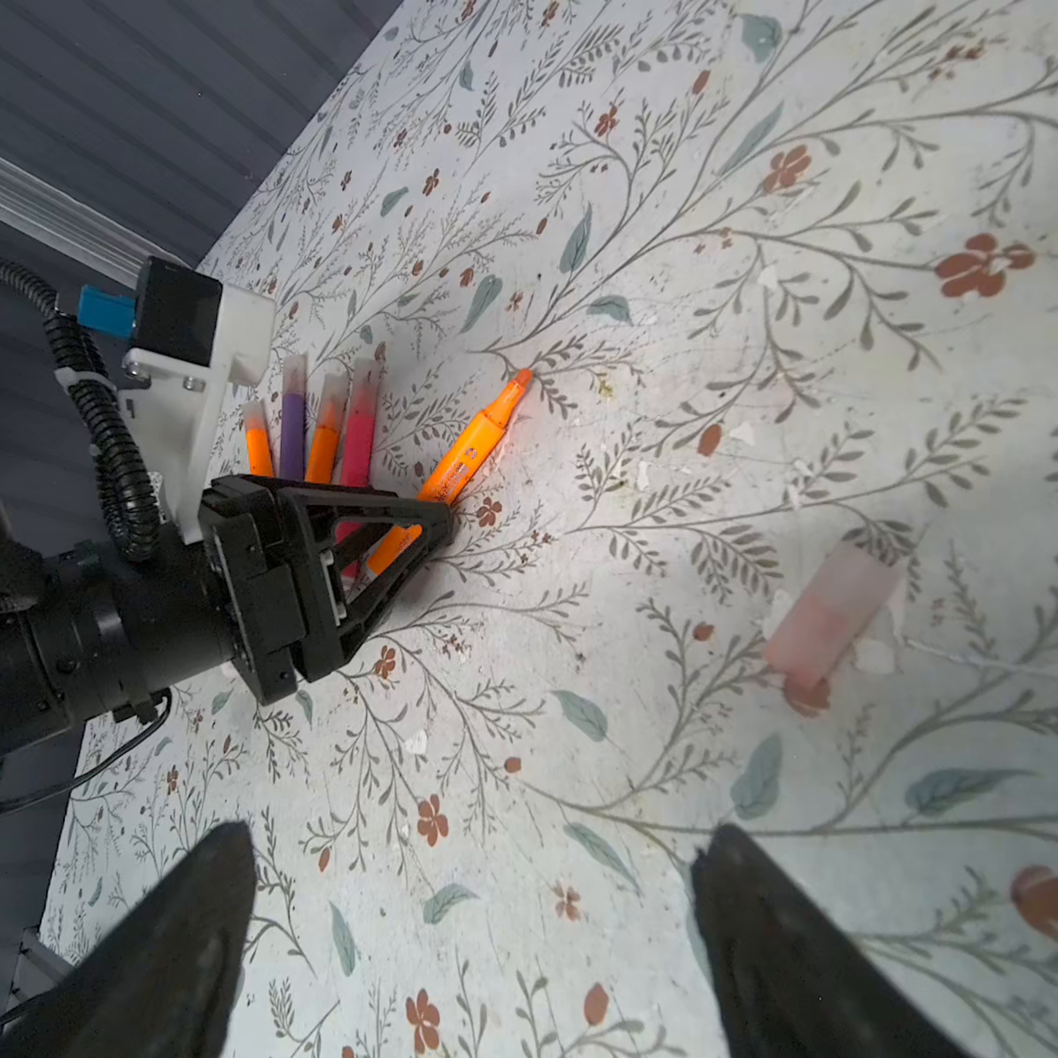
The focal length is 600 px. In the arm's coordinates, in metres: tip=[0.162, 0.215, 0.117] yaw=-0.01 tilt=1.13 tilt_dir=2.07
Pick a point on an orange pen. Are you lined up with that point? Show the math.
Orange pen: at (486, 430)
Spot straight below the gripper: (748, 841)
Error right in the picture: about -0.082 m
Error up in the picture: about 0.154 m
Picture right, in the arm's axes = (cos(yaw), sin(yaw)) = (cos(-0.01), sin(-0.01)) = (1.000, -0.010)
Picture up, in the arm's axes = (-sin(yaw), cos(yaw)) = (0.010, 1.000)
Move = error right * picture right + error up * picture up = -0.082 * (1.000, -0.010) + 0.154 * (0.010, 1.000) = (-0.080, 0.155) m
Target = tip + move = (0.162, 0.215) + (-0.080, 0.155) = (0.082, 0.370) m
Length of the move = sqrt((-0.080)^2 + 0.155^2) = 0.174 m
Lined up (within 0.02 m)? 0.174 >= 0.02, so no
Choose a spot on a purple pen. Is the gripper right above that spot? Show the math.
Purple pen: at (291, 448)
Spot straight below the gripper: (748, 841)
Error right in the picture: about -0.261 m
Error up in the picture: about 0.222 m
Picture right, in the arm's axes = (cos(yaw), sin(yaw)) = (cos(-0.01), sin(-0.01)) = (1.000, -0.010)
Picture up, in the arm's axes = (-sin(yaw), cos(yaw)) = (0.010, 1.000)
Move = error right * picture right + error up * picture up = -0.261 * (1.000, -0.010) + 0.222 * (0.010, 1.000) = (-0.259, 0.225) m
Target = tip + move = (0.162, 0.215) + (-0.259, 0.225) = (-0.097, 0.440) m
Length of the move = sqrt((-0.259)^2 + 0.225^2) = 0.343 m
Lined up (within 0.02 m)? 0.343 >= 0.02, so no
